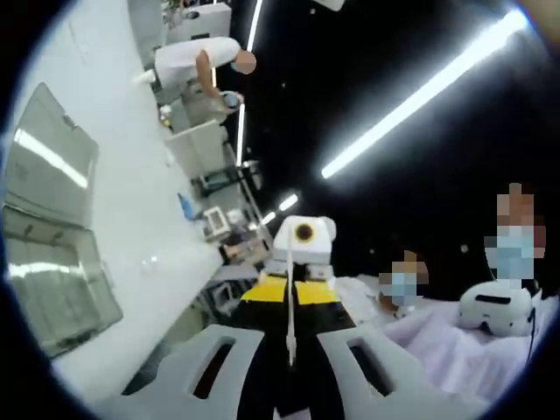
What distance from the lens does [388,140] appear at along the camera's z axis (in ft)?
6.978

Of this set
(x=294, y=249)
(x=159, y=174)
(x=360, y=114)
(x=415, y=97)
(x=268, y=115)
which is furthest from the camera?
(x=268, y=115)

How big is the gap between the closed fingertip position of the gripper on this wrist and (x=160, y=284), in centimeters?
39.1

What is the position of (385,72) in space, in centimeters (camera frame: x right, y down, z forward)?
(120.5, -161.0, 161.8)

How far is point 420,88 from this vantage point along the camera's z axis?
1100 mm

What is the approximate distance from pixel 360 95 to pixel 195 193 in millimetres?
2392

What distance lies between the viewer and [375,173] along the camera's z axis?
100.68 inches

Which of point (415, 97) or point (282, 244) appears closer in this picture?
point (282, 244)

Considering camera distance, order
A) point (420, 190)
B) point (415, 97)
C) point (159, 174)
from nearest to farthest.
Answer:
point (159, 174) → point (415, 97) → point (420, 190)

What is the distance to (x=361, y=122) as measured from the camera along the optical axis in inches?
91.73

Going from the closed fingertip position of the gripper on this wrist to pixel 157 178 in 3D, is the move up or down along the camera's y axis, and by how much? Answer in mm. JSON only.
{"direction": "up", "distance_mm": 158}

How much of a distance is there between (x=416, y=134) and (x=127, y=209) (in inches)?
100.17

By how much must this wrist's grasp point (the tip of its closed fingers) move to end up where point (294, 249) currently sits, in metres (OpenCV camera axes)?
(0.012, 0.008, 0.109)

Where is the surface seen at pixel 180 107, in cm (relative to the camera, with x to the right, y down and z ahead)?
(-82.9, -75.3, 113.9)

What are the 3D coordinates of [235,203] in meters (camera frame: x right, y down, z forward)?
(-1.455, -0.010, 5.178)

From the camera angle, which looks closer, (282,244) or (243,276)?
(282,244)

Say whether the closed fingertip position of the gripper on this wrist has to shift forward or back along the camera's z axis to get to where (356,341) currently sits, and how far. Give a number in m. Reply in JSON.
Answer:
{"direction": "back", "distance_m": 0.073}

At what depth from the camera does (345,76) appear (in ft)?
6.954

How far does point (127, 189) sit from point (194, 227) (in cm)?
79.2

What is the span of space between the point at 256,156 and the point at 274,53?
3.059 m

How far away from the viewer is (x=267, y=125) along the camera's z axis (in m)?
4.371

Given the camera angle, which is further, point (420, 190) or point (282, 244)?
point (420, 190)

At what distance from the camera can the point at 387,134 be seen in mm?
1807

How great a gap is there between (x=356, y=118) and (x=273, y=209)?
395.0 centimetres

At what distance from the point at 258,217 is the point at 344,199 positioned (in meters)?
3.055

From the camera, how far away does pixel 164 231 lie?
52.2 centimetres

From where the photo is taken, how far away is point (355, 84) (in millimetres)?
2070
